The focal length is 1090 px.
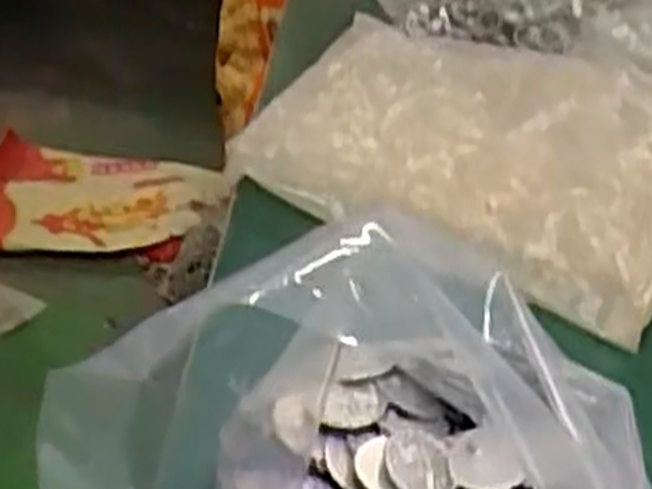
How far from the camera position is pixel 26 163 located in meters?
2.07

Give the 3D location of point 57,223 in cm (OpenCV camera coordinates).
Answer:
(-49.1, -3.9, 194.2)

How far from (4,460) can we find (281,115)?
0.85 metres

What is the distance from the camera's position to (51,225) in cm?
193.5

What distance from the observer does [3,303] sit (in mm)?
1782

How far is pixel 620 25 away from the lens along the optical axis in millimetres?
955

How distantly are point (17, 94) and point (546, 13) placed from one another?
5.067 feet

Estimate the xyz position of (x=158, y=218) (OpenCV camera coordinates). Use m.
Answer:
(-0.296, -0.045, 1.894)

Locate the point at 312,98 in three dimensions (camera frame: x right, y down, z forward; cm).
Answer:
(-1.3, -11.5, 87.3)

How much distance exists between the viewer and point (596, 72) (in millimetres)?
880

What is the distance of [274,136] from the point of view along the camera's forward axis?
82.2cm

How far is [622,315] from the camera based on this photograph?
741 mm

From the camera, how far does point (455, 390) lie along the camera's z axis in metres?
0.53

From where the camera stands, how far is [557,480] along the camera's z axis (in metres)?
0.50
